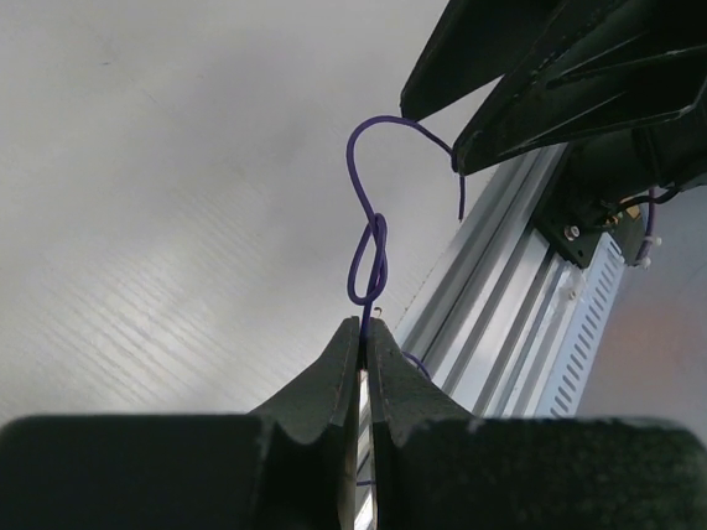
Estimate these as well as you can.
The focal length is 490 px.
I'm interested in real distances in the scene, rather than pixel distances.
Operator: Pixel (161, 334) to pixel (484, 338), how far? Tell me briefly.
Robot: Somewhere around 22.0 cm.
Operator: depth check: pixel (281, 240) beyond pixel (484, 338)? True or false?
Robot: False
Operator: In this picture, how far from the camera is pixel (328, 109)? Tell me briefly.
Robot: Somewhere near 32.9 cm.
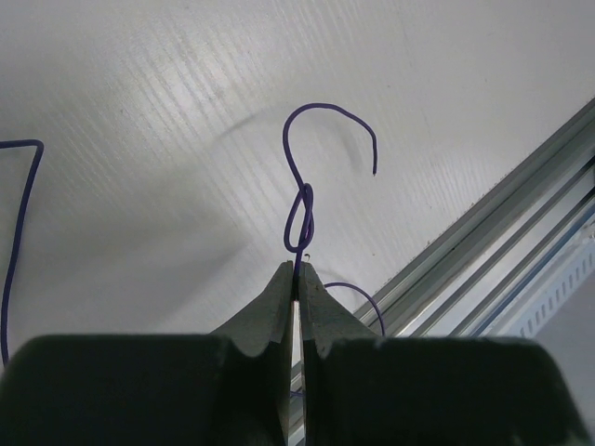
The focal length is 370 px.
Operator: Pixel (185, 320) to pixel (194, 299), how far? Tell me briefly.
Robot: Somewhere around 1.0 cm.
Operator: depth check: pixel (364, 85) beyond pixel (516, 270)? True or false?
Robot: False
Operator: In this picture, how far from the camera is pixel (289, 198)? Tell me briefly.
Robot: Somewhere near 17.6 cm.
